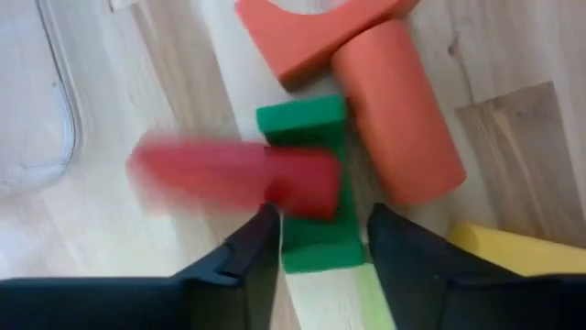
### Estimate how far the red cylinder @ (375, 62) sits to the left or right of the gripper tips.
Right: 0.016 m.

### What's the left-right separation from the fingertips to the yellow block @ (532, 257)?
Right: 0.075 m.

